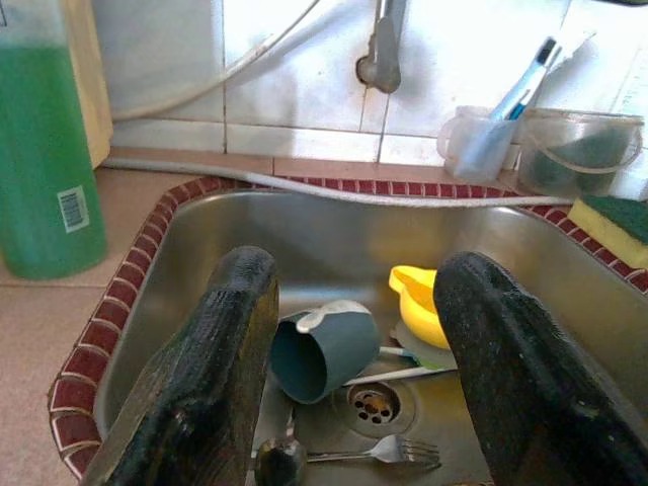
Q: What depth does the camera see the toothbrush at (406,375) at?
A: 0.434 meters.
Q: Need depth of the fork at (375,454) from the camera.
A: 0.354 meters.
Q: What's the distance from my viewpoint to pixel (137,262)?
A: 0.291 meters.
